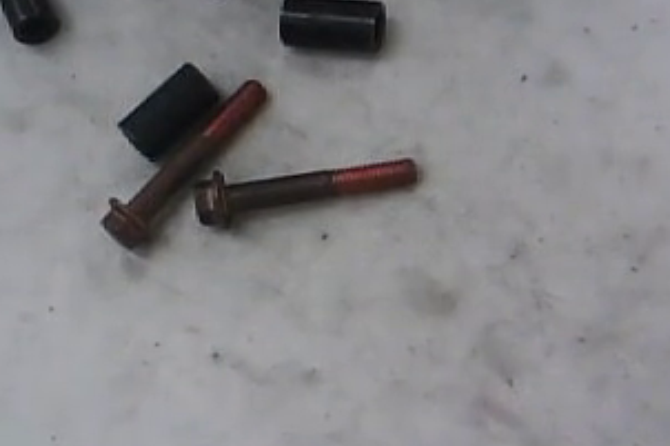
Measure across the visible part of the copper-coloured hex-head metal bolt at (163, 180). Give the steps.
Actual size ≈ 7.3 cm
Endpoints: (115, 239), (249, 80)
Apparent size = √((249 − 115)² + (239 − 80)²) = 208 px
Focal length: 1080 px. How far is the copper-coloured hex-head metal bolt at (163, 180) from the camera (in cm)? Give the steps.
Depth = focal length × actual size ÷ apparent size = 1080 × 7.3 ÷ 208 = 37.9 cm
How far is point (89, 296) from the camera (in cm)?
37.4
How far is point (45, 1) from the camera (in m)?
0.406
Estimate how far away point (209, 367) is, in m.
0.356
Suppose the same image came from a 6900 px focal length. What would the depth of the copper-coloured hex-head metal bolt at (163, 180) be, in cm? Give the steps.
Depth = focal length × actual size ÷ apparent size = 6900 × 7.3 ÷ 208 = 242.2 cm
